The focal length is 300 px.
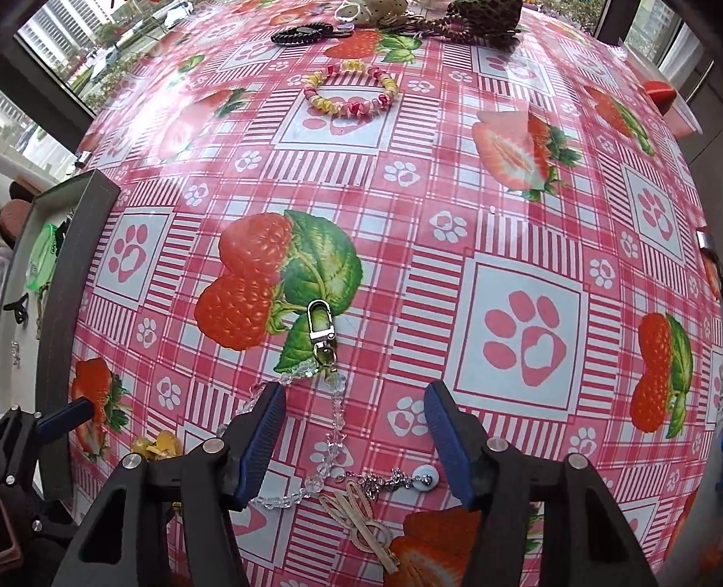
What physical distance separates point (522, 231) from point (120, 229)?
27.7 cm

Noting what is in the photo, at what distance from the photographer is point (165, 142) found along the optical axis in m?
0.191

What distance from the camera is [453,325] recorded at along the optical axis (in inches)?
5.10

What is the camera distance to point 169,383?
0.134 m

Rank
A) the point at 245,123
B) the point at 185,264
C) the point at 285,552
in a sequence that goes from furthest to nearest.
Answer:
the point at 245,123 > the point at 185,264 > the point at 285,552

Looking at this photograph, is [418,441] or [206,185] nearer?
[418,441]

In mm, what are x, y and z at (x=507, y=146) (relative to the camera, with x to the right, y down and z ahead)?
(93, -95, 155)

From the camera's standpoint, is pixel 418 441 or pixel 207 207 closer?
pixel 418 441

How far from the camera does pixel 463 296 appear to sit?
5.22 inches

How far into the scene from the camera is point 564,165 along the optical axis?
0.149 m

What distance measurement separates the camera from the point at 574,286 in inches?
5.05

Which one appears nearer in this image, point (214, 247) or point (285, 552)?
point (285, 552)

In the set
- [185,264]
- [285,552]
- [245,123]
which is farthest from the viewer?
[245,123]

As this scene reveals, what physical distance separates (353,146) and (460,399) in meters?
0.150

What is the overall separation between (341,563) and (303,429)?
0.079 meters

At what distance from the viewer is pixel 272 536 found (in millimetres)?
108

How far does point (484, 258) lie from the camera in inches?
5.39

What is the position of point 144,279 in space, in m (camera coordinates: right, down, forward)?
(-0.141, -0.012, 0.154)

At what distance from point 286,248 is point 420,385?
94 mm

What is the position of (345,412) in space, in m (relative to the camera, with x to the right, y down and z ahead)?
(-0.007, 0.053, 0.123)

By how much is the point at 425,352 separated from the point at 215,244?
0.128 m

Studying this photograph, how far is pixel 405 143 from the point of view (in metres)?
0.160

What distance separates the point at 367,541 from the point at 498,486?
8.6 centimetres
